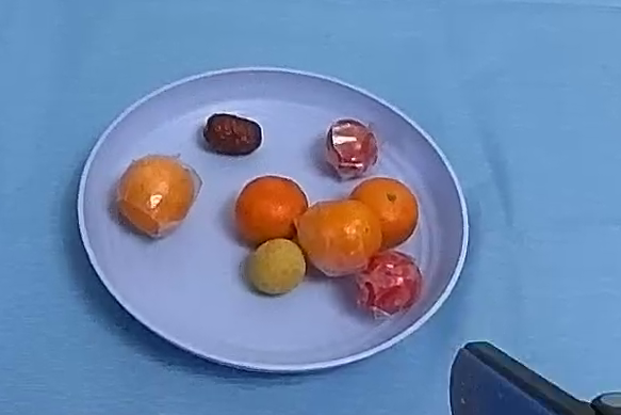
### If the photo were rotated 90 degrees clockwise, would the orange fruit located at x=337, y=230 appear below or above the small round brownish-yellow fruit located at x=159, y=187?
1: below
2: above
1: below

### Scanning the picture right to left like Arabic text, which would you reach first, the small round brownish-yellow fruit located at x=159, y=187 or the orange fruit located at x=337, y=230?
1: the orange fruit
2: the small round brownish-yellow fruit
1: the orange fruit

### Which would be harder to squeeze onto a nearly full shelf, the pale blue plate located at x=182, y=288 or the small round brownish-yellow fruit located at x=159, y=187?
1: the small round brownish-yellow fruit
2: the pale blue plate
2: the pale blue plate

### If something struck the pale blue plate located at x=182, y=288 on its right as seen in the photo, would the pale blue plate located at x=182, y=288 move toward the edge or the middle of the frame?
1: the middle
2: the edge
2: the edge

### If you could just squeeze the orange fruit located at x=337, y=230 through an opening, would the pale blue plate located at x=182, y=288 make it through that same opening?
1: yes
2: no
2: no

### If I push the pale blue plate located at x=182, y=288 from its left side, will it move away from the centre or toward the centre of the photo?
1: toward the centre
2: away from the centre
1: toward the centre

